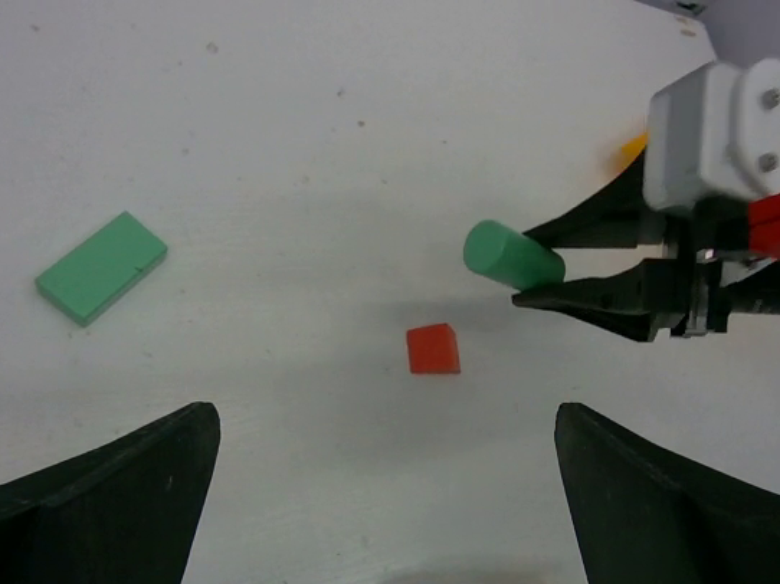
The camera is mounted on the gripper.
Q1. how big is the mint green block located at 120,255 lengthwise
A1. 5.9 cm

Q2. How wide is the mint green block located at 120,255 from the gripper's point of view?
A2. 3.1 cm

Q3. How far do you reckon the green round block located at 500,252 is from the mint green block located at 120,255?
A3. 19.5 cm

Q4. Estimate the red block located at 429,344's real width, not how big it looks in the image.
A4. 3.1 cm

